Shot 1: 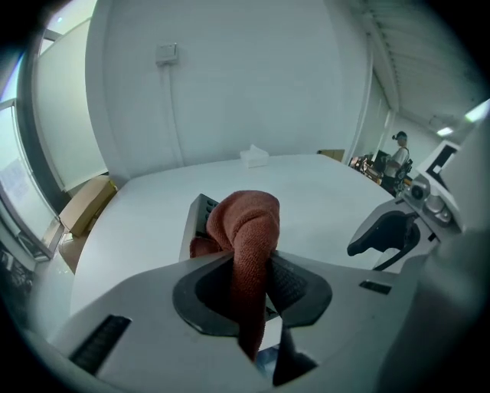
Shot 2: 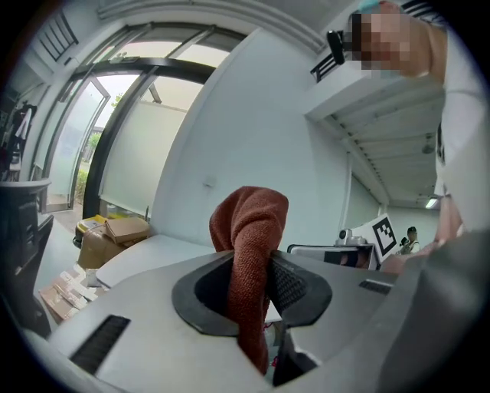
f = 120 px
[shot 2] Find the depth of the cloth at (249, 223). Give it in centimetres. Around 10 cm
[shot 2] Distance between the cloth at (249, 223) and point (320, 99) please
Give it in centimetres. Around 162 cm
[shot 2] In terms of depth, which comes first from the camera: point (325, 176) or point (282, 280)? Point (282, 280)
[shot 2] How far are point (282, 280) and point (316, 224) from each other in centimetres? Around 149 cm
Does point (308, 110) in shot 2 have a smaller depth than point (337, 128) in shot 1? No
